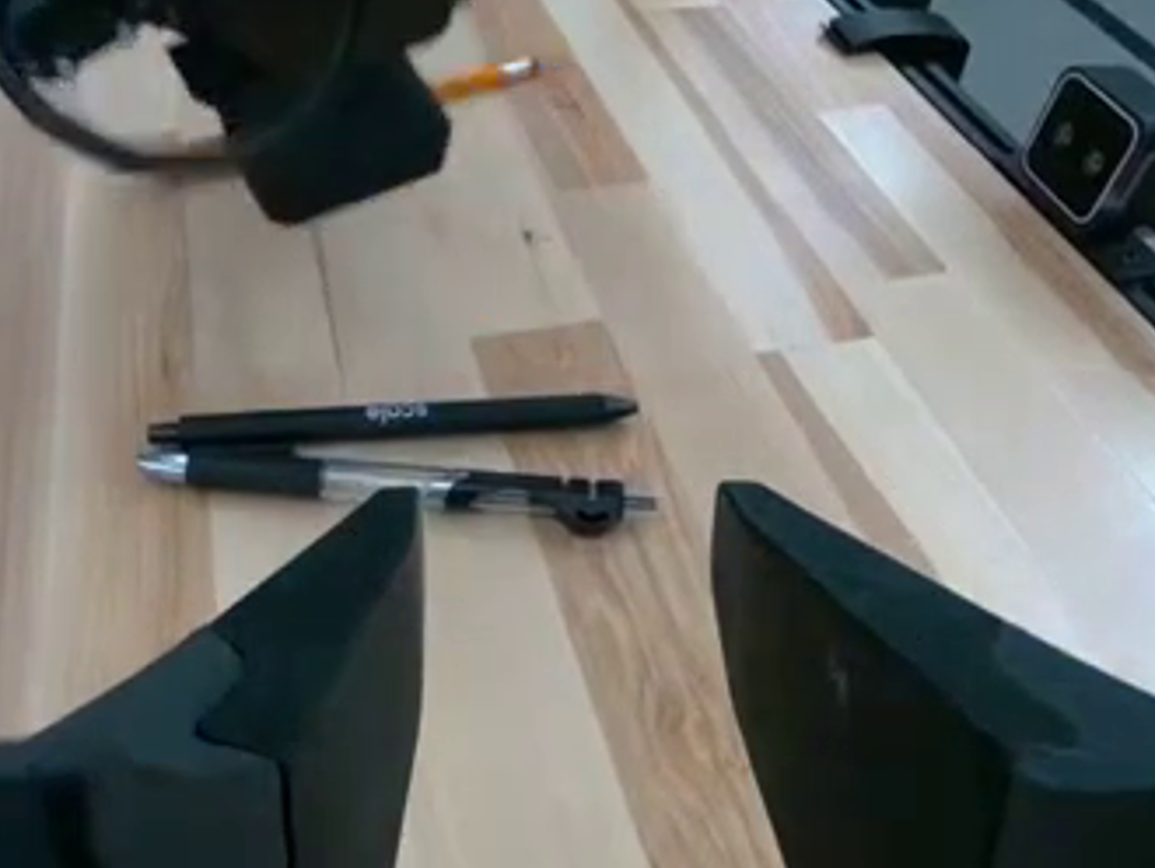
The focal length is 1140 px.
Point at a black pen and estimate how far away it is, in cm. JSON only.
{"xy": [589, 502], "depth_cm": 31.3}
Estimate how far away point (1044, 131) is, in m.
0.430
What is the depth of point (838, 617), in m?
0.079
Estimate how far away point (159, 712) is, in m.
0.064
